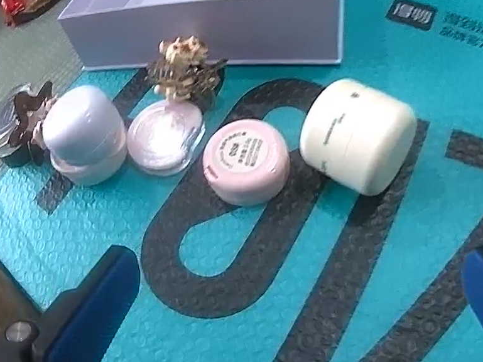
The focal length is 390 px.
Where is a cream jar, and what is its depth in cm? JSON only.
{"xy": [357, 137], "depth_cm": 18.2}
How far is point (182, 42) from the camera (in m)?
0.24
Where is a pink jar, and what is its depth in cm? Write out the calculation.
Pixel: (247, 162)
Endpoints: (213, 191), (281, 134)
Size in the image = √((281 − 213)² + (191 − 134)²) = 89 px
Actual size ≈ 5.0 cm
Depth = focal length × actual size ÷ size in the image = 390 × 5.0 ÷ 89 = 21.9 cm
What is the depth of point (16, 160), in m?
0.24
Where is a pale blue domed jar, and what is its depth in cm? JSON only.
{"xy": [81, 128], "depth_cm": 19.2}
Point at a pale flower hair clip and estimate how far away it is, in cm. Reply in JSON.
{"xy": [184, 71], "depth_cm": 23.7}
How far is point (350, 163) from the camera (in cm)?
18.6
